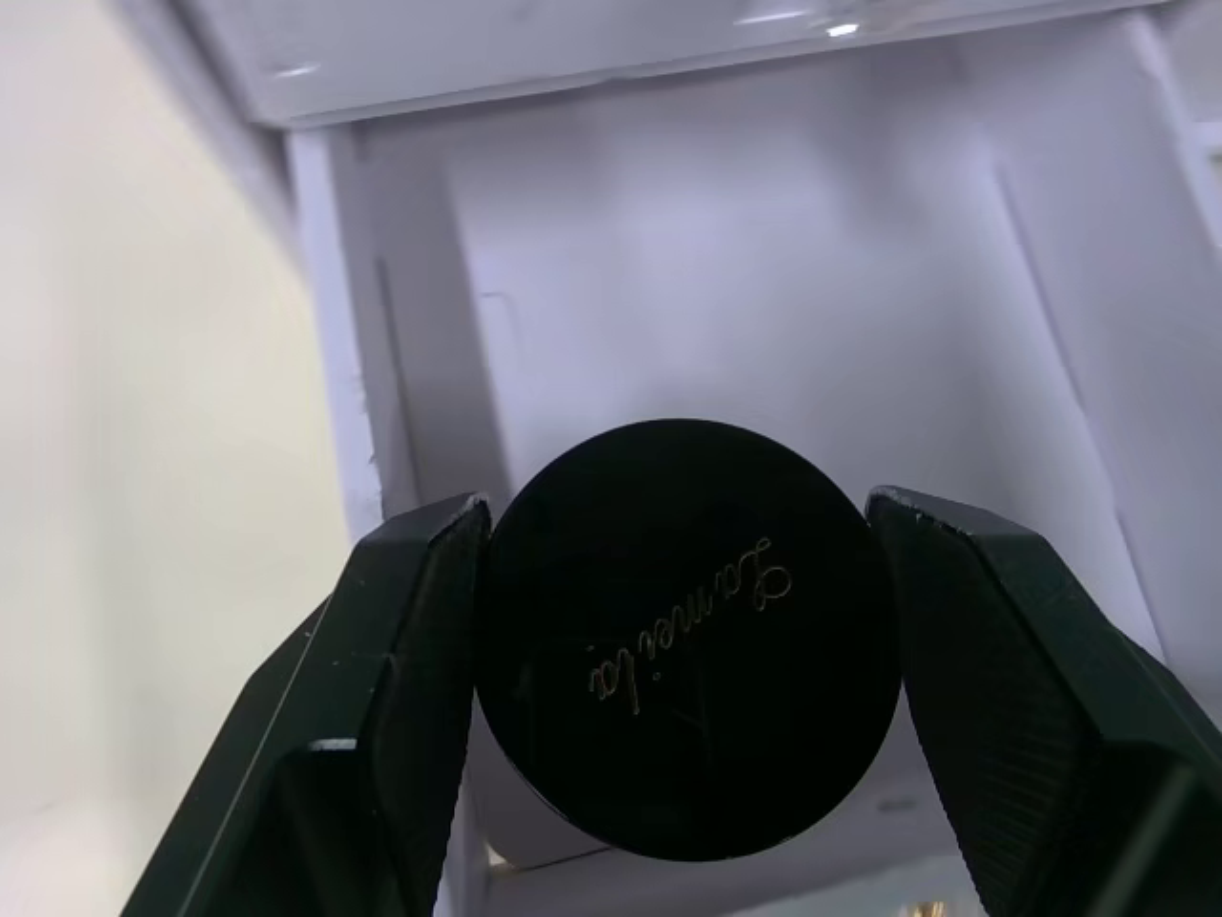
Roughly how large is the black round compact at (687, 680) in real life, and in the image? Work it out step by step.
True size ≈ 4.7 cm
Endpoints: (687, 421), (687, 858)
Size in pixels = 858 - 421 = 437 px
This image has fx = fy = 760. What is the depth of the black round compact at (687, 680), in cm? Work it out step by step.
Distance from the camera = focal length · true size / size in pixels = 760 · 4.7 / 437 = 8.2 cm
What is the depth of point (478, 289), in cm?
14.9
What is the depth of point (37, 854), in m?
0.136
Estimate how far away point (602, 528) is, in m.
0.087
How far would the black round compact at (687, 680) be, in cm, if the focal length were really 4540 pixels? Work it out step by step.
Distance from the camera = focal length · true size / size in pixels = 4540 · 4.7 / 437 = 48.8 cm
